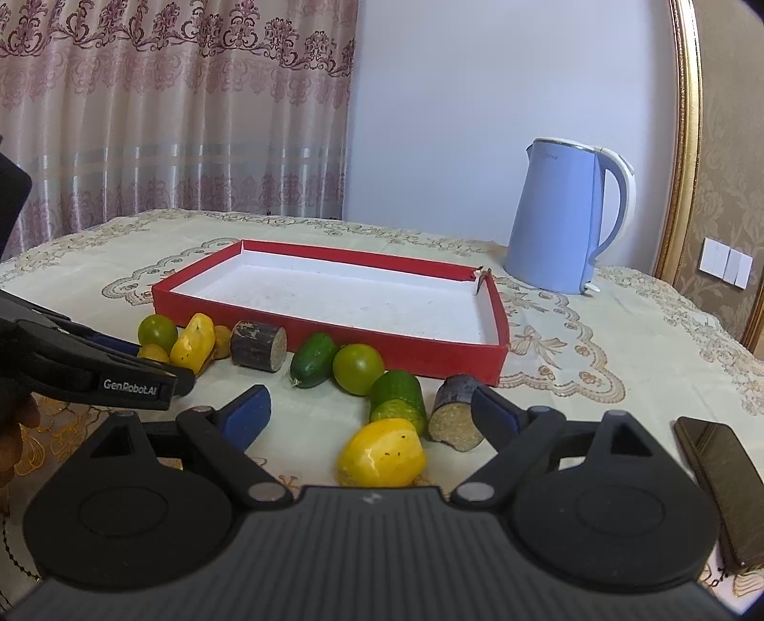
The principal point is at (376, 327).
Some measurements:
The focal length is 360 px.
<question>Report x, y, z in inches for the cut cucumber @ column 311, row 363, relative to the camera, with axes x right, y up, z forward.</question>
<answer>[-1.6, -1.6, 9.3]</answer>
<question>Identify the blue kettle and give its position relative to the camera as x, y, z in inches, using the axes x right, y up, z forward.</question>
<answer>[10.7, 3.0, 18.9]</answer>
